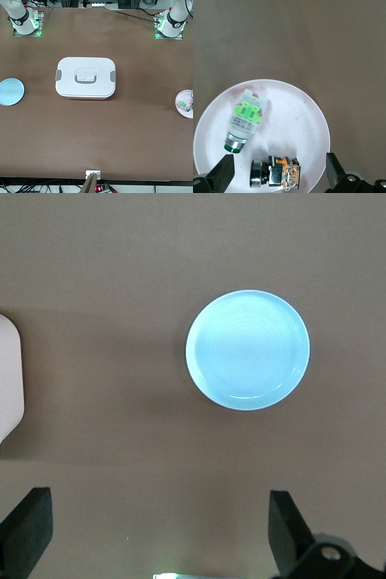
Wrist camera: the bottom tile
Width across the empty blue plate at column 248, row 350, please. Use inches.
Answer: about 7.3 inches
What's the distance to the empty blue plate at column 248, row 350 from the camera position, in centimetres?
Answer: about 56.8 centimetres
